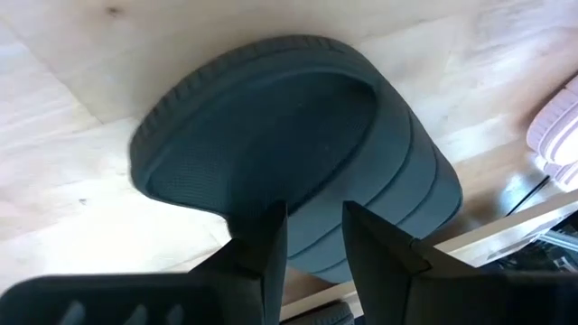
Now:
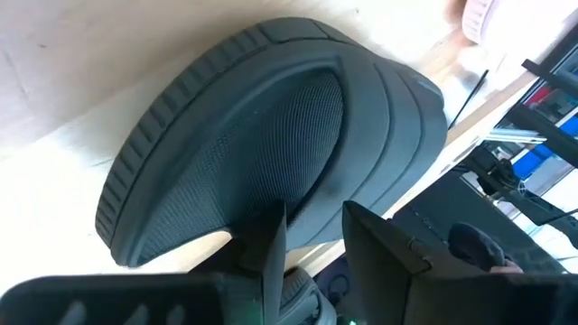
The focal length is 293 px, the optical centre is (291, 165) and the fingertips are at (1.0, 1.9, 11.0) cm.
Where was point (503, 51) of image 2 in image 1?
[565, 162]
